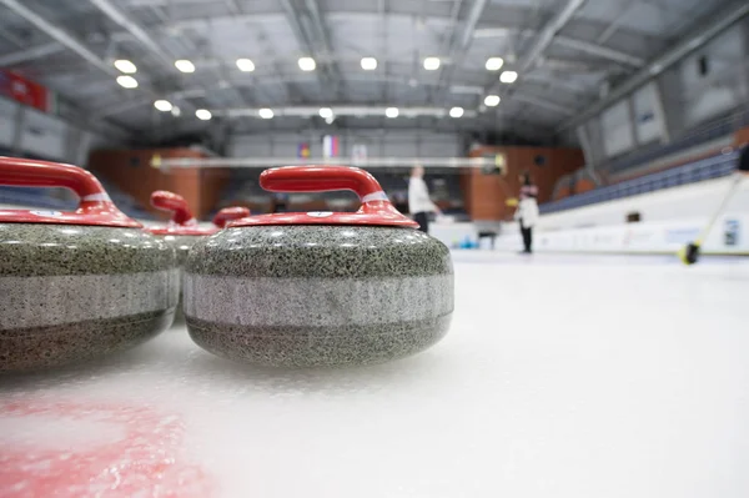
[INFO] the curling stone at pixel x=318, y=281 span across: 0.27 m
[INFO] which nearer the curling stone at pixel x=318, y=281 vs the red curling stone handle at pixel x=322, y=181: the curling stone
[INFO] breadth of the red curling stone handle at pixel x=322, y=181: 0.03 m
